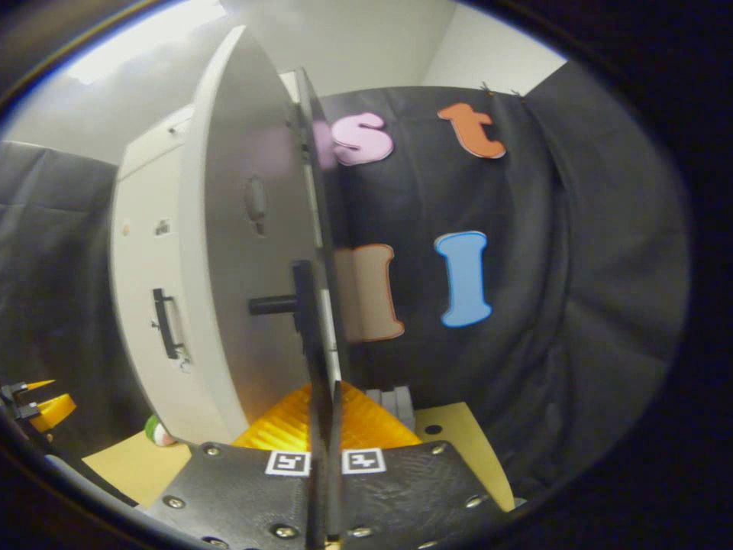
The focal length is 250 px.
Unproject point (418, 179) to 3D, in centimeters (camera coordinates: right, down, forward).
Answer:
(16.2, -31.6, 66.1)

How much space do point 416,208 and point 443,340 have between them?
45.3cm

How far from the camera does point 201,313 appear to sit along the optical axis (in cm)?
8.1

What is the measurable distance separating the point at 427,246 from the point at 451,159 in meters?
0.327

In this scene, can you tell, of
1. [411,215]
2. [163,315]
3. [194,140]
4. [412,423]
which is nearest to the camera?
[194,140]

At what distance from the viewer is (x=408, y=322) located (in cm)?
71.0

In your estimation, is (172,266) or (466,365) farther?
(466,365)

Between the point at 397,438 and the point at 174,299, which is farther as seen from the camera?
the point at 174,299

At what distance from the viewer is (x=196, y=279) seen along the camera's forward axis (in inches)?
3.17

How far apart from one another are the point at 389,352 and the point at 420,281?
10.39 inches

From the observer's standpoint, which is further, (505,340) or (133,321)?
(505,340)

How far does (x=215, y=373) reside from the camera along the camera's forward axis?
0.269 feet

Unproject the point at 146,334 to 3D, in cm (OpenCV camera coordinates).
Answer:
(-44.9, 14.0, 33.9)

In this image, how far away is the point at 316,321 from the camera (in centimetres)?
10.8

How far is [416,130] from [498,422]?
1.318 metres

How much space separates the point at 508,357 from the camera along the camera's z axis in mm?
719

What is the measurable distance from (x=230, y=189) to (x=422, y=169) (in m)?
0.675

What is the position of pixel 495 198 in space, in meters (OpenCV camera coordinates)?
(0.412, -0.264, 0.655)

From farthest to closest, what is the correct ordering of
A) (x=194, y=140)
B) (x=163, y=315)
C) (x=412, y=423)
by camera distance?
(x=412, y=423), (x=163, y=315), (x=194, y=140)

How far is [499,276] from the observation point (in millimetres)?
681

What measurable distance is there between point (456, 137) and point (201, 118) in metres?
0.797

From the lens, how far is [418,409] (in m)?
0.763

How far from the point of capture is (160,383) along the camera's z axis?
342mm
